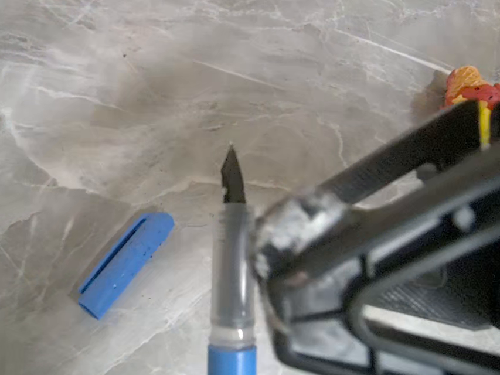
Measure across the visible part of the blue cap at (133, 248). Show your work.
Physical size ≈ 5.7 cm
Edges: (84, 309), (163, 212)
Size in pixels = sqrt((163 - 84)^2 + (309 - 212)^2) = 125 px
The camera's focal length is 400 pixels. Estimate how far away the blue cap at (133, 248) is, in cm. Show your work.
Distance from the camera = focal length * physical size / size in pixels = 400 * 5.7 / 125 = 18.2 cm
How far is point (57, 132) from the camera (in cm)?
20.4
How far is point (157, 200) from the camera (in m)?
0.212
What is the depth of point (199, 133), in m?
0.232
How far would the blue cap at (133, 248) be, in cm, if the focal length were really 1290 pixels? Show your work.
Distance from the camera = focal length * physical size / size in pixels = 1290 * 5.7 / 125 = 58.8 cm
